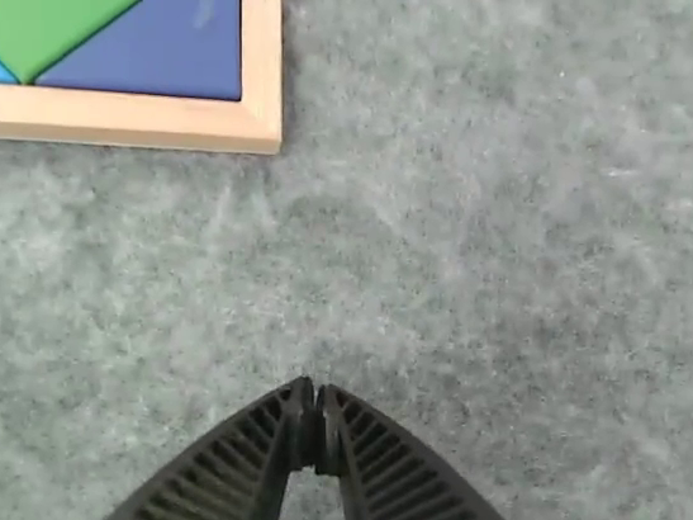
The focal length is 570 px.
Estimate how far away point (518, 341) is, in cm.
16.5
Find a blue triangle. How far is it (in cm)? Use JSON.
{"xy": [170, 47], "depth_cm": 15.9}
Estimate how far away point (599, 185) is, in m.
0.179
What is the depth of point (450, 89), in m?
0.176
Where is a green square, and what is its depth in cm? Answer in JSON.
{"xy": [29, 34], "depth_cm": 14.8}
